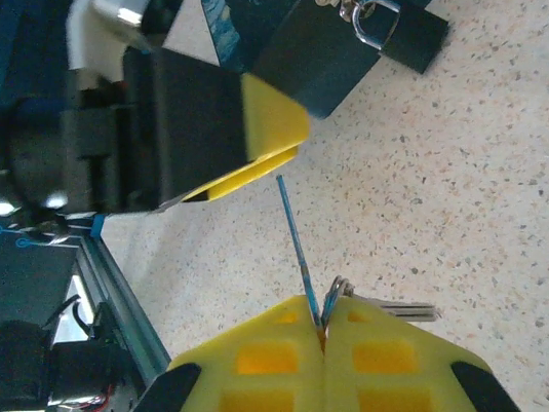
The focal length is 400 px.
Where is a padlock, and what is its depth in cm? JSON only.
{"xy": [414, 41], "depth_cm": 21.9}
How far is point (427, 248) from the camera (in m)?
0.208
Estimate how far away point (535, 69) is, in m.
0.185
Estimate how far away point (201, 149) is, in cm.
15.0
